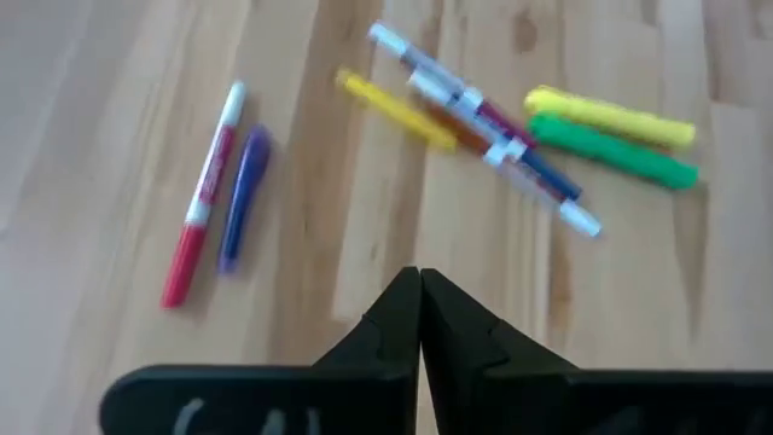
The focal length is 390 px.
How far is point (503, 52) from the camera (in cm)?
28.3
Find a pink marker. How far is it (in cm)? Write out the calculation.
Location: (197, 216)
Opposite edges: (171, 307), (238, 82)
Size in pixels = sqrt((238 - 171)**2 + (307 - 82)**2) = 235 px
Real size ~ 13.5 cm
Distance = focal length * real size / size in pixels = 390 * 13.5 / 235 = 22.4 cm
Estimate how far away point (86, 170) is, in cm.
21.9
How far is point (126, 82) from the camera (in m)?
0.234
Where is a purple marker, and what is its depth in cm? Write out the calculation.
Location: (254, 163)
Opposite edges: (226, 272), (263, 125)
Size in pixels = sqrt((263 - 226)**2 + (272 - 125)**2) = 152 px
Real size ~ 9.0 cm
Distance = focal length * real size / size in pixels = 390 * 9.0 / 152 = 23.1 cm
